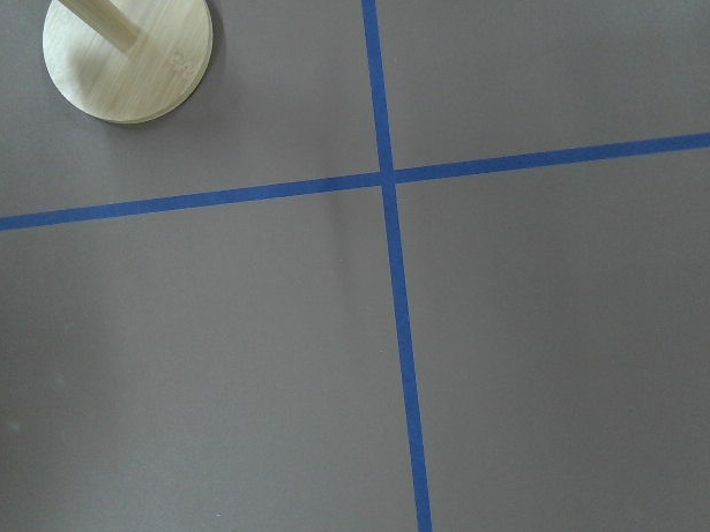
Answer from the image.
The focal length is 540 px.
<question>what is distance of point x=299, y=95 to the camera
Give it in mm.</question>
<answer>397</answer>
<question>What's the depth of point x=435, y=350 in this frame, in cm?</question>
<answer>38.6</answer>
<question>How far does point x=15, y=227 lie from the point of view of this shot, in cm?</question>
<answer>41.5</answer>
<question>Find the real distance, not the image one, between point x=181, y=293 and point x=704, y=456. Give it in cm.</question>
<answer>39.1</answer>
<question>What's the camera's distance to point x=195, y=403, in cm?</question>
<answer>40.1</answer>
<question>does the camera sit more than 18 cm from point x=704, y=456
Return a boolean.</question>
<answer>True</answer>
